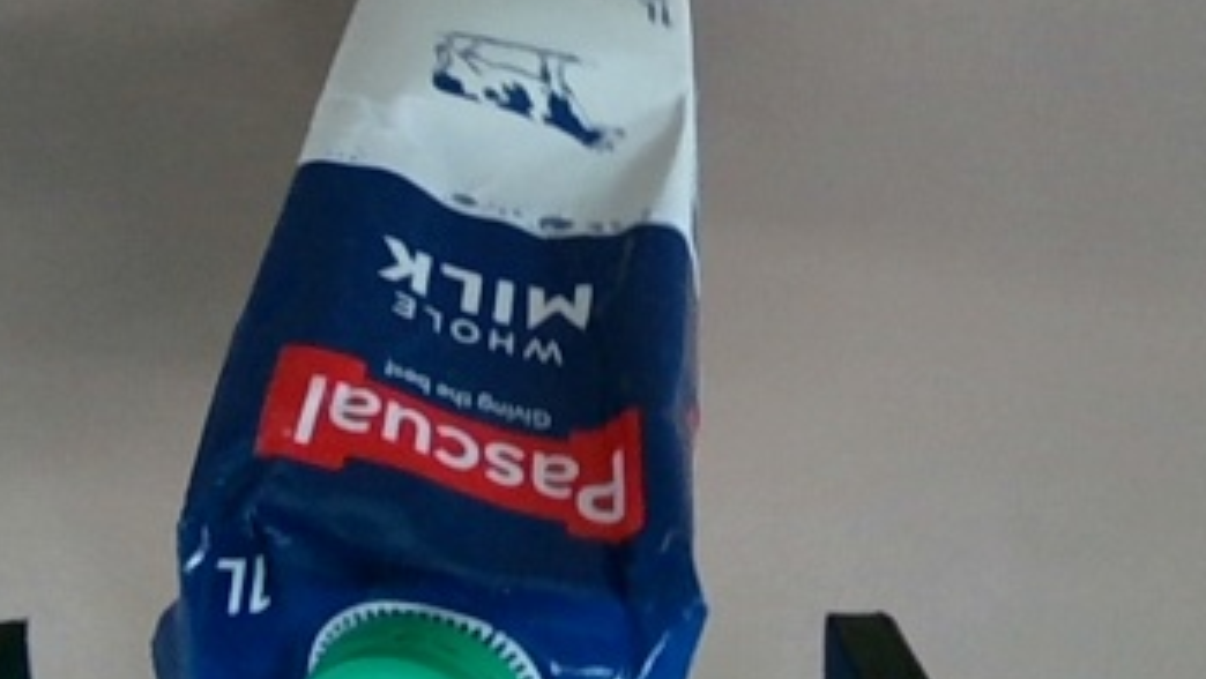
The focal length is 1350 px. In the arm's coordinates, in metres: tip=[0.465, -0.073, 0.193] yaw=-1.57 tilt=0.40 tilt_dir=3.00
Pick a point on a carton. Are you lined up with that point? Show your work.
Carton: at (459, 424)
Going straight down, the gripper lands at: (430, 624)
Error right in the picture ≈ 0.001 m
Error up in the picture ≈ 0.003 m
Picture right, in the arm's axes = (cos(yaw), sin(yaw)) = (cos(-1.57), sin(-1.57)) = (0.001, -1.000)
Picture up, in the arm's axes = (-sin(yaw), cos(yaw)) = (1.000, 0.001)
Move = error right * picture right + error up * picture up = 0.001 * (0.001, -1.000) + 0.003 * (1.000, 0.001) = (0.003, -0.001) m
Goal = tip + move = (0.465, -0.073) + (0.003, -0.001) = (0.468, -0.074) m
Length of the move = sqrt(0.003^2 + (-0.001)^2) = 0.003 m
Lined up (within 0.02 m)? 0.003 < 0.02, so yes
